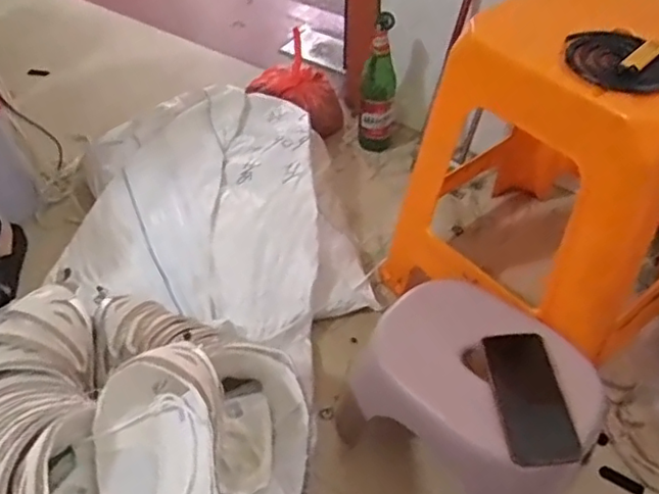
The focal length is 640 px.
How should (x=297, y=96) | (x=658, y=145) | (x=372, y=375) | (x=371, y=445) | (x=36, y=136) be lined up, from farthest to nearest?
(x=297, y=96) > (x=36, y=136) > (x=371, y=445) > (x=372, y=375) > (x=658, y=145)

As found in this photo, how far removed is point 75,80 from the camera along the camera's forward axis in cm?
157.3

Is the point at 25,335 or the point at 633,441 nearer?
the point at 25,335

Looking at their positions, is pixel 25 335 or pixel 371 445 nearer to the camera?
pixel 25 335

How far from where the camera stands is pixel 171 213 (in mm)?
1102

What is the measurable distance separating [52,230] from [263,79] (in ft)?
1.77

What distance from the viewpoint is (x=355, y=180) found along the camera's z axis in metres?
1.36

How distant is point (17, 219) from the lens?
1270 millimetres

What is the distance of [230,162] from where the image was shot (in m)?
1.18

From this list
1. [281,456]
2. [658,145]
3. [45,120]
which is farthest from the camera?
[45,120]

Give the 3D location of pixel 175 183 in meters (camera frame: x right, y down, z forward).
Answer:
(-0.280, -0.116, 1.149)

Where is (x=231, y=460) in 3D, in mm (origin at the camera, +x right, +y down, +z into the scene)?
(-108, 236, 709)

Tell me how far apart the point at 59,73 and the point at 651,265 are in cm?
140.4

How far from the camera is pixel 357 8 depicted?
1322 mm

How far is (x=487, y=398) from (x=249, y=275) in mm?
438

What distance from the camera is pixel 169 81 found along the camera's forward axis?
1.54m

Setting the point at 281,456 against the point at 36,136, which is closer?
the point at 281,456

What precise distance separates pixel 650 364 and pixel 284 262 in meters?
0.58

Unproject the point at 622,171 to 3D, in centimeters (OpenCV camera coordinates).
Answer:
(31.2, -8.0, 69.0)

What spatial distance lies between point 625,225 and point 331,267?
18.71 inches

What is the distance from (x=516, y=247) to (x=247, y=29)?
1.15 metres

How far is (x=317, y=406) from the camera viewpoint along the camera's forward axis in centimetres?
95.6

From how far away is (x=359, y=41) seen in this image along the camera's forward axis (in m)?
1.35
